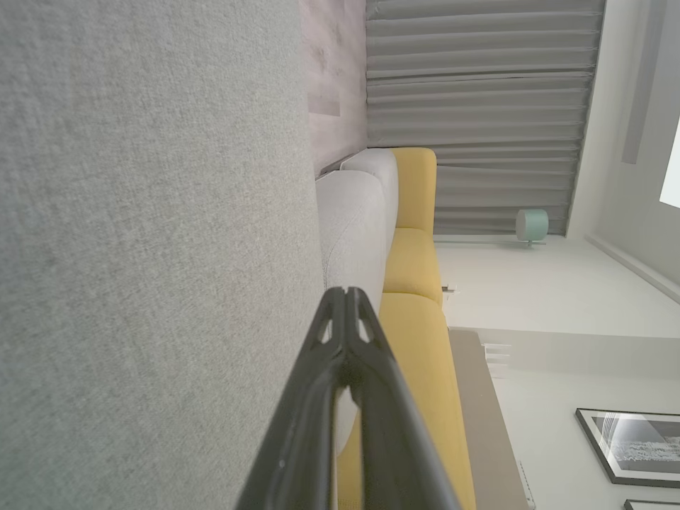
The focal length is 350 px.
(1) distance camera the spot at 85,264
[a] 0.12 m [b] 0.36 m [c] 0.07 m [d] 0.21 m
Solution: [a] 0.12 m
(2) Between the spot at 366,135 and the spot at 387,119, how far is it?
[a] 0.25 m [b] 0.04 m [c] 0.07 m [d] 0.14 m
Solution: [a] 0.25 m
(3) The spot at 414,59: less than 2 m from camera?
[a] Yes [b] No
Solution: [b] No
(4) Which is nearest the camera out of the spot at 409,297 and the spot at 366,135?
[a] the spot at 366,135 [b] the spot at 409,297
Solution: [b] the spot at 409,297
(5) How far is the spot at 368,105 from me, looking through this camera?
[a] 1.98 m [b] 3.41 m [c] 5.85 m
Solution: [b] 3.41 m
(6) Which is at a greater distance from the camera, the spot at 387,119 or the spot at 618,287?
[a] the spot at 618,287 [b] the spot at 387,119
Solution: [b] the spot at 387,119
